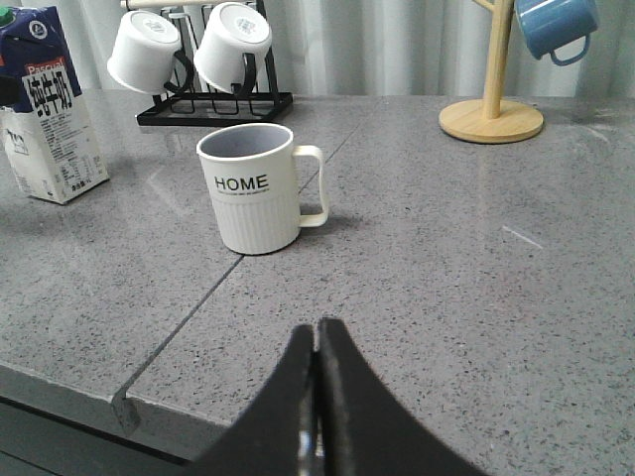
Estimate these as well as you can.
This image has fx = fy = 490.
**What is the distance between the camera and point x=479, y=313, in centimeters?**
34.8

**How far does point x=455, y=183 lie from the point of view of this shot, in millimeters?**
515

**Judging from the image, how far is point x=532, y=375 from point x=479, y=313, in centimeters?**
5.9

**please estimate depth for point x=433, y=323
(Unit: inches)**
13.5

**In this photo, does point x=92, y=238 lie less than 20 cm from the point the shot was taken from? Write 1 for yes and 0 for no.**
0

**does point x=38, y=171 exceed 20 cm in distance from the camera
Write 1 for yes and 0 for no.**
1

